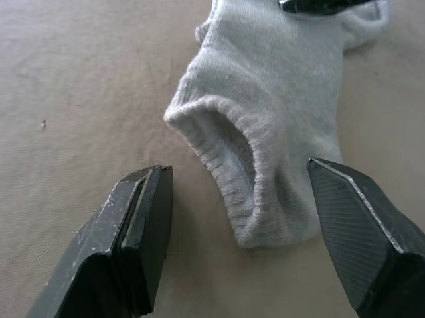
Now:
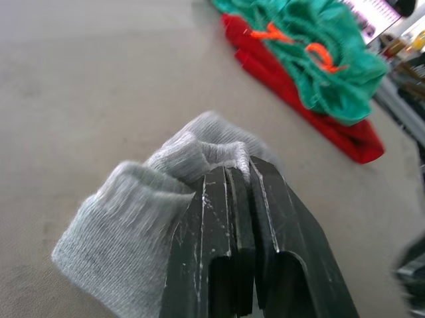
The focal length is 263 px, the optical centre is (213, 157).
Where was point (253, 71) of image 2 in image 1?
out of view
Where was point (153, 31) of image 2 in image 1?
out of view
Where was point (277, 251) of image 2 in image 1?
on the gripper
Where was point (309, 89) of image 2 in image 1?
out of view
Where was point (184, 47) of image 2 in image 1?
out of view
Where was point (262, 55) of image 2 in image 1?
out of view
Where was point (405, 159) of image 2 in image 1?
out of view
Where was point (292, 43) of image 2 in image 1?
out of view
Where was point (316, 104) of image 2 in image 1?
out of view
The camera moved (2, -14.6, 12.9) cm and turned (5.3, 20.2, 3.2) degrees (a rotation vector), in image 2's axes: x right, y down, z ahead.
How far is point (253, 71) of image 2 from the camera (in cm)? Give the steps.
Match in image 1: out of view, so can't triangulate
Depth by eye ~ 24.6 cm
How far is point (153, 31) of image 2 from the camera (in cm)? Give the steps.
Match in image 1: out of view, so can't triangulate
Depth by eye ~ 19.8 cm
